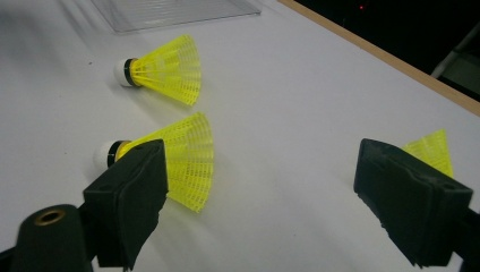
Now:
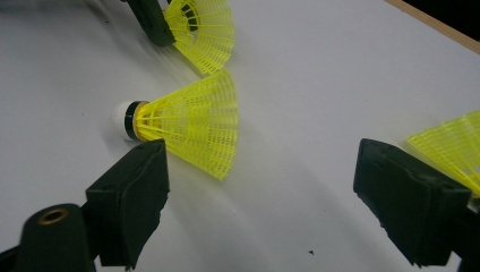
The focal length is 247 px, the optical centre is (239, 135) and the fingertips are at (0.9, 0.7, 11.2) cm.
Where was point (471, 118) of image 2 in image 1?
[429, 140]
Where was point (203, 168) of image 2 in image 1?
[181, 201]
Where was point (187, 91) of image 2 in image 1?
[166, 130]
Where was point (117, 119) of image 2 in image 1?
[99, 158]
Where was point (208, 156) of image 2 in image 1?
[186, 190]
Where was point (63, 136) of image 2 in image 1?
[46, 175]
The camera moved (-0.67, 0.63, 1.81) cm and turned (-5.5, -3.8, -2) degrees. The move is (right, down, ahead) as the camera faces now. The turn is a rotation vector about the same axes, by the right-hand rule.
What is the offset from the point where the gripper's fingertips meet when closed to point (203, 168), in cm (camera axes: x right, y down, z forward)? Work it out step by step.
Same point in image 1: (181, 201)
Lens distortion: small
Without the rotation = (181, 201) rotated by (5.5, 3.8, 2) degrees = (197, 174)
Shift in x = 197 - 203 = -6 px, too small to triangulate
Depth by eye ≈ 15.4 cm
Right of the camera = (x - centre x) × depth / focal length = (203 - 239) × 15.4 / 247 = -2.2 cm
Down from the camera = (y - centre y) × depth / focal length = (168 - 135) × 15.4 / 247 = 2.1 cm
Offset = (right, down, depth) - fingertips = (-2.2, 2.1, 15.4) - (0.9, 0.7, 11.2) = (-3.1, 1.4, 4.2) cm
Would closing now pinch that exact spot? no
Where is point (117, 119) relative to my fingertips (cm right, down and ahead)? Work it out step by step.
Same point in image 1: (99, 158)
Lens distortion: small, but the point shifts too little to triangulate reliably
Depth by eye ≈ 15.4 cm
Right of the camera = (x - centre x) × depth / focal length = (117 - 239) × 15.4 / 247 = -7.6 cm
Down from the camera = (y - centre y) × depth / focal length = (119 - 135) × 15.4 / 247 = -1.0 cm
Offset = (right, down, depth) - fingertips = (-7.6, -1.0, 15.4) - (0.9, 0.7, 11.2) = (-8.5, -1.7, 4.2) cm
Would closing now pinch that exact spot? no
